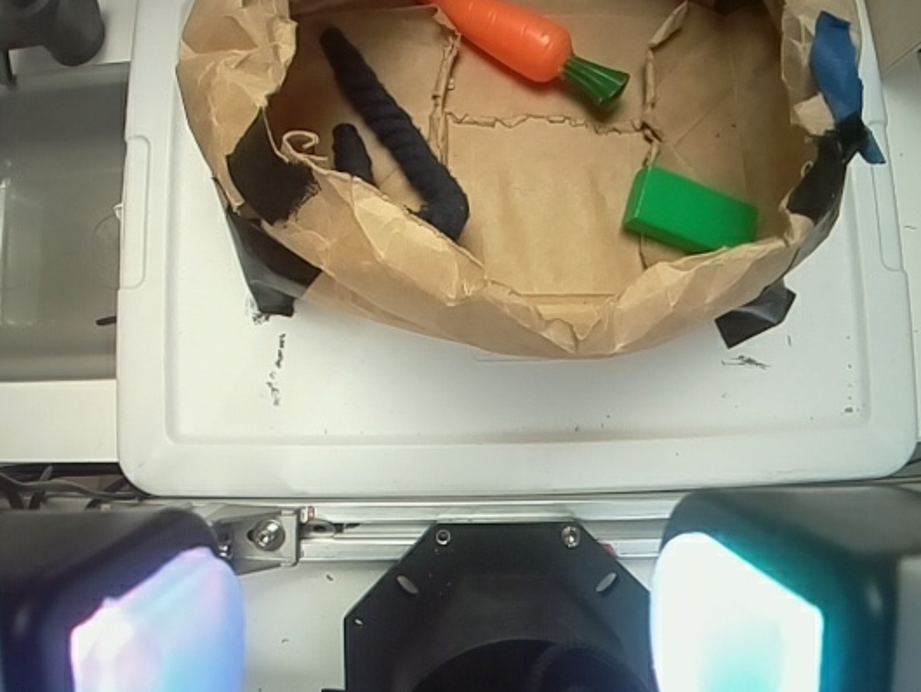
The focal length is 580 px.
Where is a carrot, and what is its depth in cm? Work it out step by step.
Location: (532, 46)
Endpoints: (501, 61), (527, 10)
Size in pixels = √((527 − 501)² + (61 − 10)²) = 57 px
Actual size ≈ 2.7 cm
Depth = focal length × actual size / size in pixels = 580 × 2.7 / 57 = 27.5 cm
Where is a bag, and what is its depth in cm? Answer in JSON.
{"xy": [544, 277], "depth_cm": 28.5}
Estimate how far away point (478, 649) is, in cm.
20.1
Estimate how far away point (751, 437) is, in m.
0.28
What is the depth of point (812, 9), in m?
0.19
